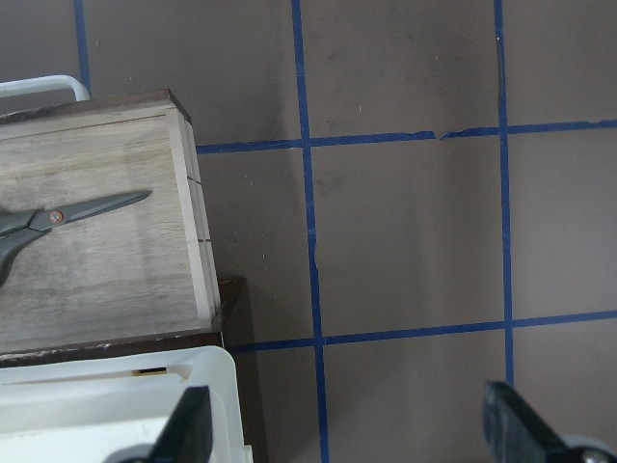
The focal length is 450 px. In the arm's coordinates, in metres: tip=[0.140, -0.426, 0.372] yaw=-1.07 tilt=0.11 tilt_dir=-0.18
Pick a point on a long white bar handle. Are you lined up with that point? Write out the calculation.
Long white bar handle: pixel (50, 82)
Going straight down, the gripper lands at: (302, 275)
Gap right in the image: about -0.207 m
Gap up in the image: about 0.183 m
Image right, in the arm's axes = (cos(yaw), sin(yaw)) = (cos(-1.07), sin(-1.07)) = (0.480, -0.877)
Image up, in the arm's axes = (-sin(yaw), cos(yaw)) = (0.877, 0.480)
Move = gap right * image right + gap up * image up = -0.207 * (0.480, -0.877) + 0.183 * (0.877, 0.480) = (0.061, 0.269) m
Target = tip + move = (0.140, -0.426) + (0.061, 0.269) = (0.201, -0.157) m
Length of the move = sqrt(0.061^2 + 0.269^2) = 0.276 m
Lined up (within 0.02 m)? 0.276 >= 0.02, so no
